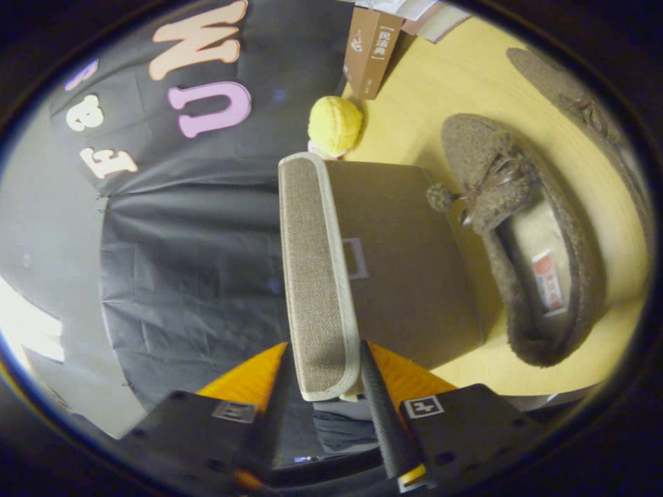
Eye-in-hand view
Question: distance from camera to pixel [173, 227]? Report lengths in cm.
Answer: Approx. 97.4cm.

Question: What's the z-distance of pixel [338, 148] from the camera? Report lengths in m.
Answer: Approx. 0.485m.

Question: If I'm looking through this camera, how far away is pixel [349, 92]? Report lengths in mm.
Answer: Approx. 506mm.

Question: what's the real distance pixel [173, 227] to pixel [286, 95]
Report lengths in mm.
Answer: Approx. 901mm.

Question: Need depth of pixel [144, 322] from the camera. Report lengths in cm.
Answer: Approx. 80.3cm.

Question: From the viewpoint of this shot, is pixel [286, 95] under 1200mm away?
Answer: Yes.

